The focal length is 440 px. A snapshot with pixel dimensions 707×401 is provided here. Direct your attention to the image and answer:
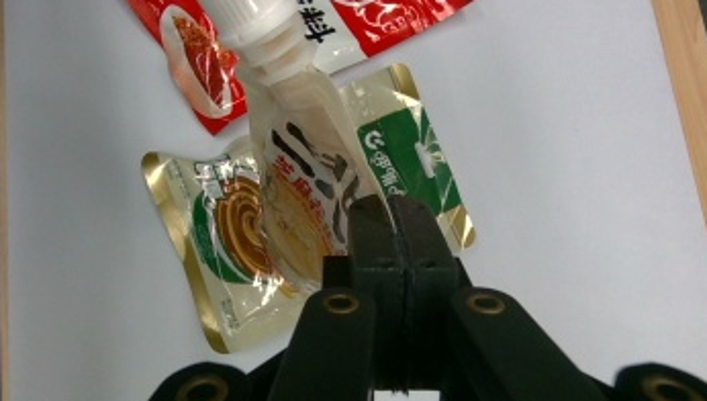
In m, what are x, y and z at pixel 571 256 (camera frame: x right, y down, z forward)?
(0.159, 0.041, 0.326)

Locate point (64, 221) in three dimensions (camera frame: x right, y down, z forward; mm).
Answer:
(-163, 12, 245)

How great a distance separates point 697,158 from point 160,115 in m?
0.450

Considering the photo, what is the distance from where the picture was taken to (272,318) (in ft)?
0.843

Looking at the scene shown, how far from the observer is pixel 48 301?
23.6cm

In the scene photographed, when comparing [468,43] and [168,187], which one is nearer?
[168,187]

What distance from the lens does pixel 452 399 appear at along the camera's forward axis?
74 millimetres

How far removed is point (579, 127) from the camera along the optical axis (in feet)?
1.148

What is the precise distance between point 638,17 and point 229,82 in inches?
14.02

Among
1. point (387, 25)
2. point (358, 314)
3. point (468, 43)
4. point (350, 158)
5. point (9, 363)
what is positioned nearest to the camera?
point (358, 314)

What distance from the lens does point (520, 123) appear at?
0.336 metres

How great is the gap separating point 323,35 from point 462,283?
0.252 meters

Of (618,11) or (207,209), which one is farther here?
(618,11)

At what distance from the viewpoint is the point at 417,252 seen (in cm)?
8.3

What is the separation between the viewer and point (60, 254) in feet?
0.792

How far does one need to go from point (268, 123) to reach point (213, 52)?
16.4 centimetres

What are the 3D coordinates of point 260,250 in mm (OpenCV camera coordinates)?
(-54, 29, 255)

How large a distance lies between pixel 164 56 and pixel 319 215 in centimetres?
19.9

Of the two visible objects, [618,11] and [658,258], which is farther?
[618,11]

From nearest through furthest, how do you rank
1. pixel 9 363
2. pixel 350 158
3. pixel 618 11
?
pixel 350 158
pixel 9 363
pixel 618 11

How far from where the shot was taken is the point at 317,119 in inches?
4.41

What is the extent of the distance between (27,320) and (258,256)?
0.126 metres

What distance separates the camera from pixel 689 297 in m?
0.347
